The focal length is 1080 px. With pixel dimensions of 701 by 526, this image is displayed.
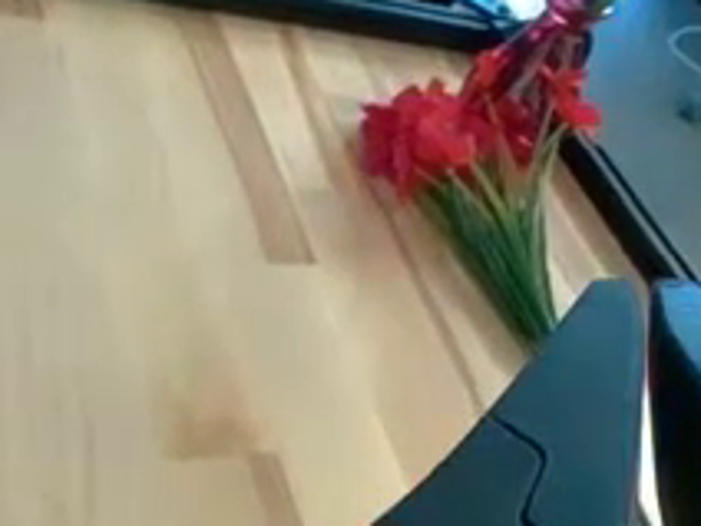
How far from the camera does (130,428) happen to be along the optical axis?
385 millimetres

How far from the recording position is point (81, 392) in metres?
0.390

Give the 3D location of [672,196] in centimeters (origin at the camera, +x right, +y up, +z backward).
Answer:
(74.0, 14.9, -238.9)

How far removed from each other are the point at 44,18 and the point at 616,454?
524 mm

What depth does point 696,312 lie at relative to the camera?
0.094 metres

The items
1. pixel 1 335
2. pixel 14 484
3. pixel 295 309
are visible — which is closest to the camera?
pixel 14 484

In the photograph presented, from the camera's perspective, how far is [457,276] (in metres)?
0.503

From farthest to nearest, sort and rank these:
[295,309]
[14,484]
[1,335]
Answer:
[295,309]
[1,335]
[14,484]

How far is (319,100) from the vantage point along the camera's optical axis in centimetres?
57.6

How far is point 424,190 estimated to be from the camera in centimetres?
52.9

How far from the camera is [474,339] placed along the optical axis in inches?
18.69

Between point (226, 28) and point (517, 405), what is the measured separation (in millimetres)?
547

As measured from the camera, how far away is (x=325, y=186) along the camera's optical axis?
1.708 feet

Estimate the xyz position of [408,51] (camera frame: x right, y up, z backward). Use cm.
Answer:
(3.6, 12.9, -65.4)

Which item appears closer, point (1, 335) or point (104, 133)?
point (1, 335)

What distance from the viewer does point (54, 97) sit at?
0.506 meters

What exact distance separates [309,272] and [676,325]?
0.384m

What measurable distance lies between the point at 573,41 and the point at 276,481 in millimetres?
294

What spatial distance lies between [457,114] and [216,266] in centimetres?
15.0

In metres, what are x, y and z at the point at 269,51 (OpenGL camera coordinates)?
(-0.042, 0.116, -0.597)

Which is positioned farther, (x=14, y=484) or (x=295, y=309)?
(x=295, y=309)

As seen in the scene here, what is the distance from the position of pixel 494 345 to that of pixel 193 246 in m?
0.134

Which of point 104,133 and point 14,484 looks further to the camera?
point 104,133
